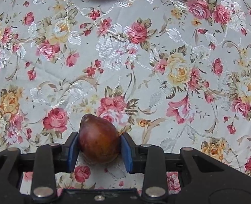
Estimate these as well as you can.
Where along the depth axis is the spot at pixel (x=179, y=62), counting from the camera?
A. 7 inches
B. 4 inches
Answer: A. 7 inches
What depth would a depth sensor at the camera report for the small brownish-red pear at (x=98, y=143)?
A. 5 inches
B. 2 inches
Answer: A. 5 inches
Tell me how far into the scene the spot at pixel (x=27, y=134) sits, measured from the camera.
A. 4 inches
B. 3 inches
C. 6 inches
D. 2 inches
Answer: C. 6 inches
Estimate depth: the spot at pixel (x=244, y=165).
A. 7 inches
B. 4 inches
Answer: A. 7 inches
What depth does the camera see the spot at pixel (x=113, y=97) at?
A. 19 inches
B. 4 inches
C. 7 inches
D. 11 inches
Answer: C. 7 inches
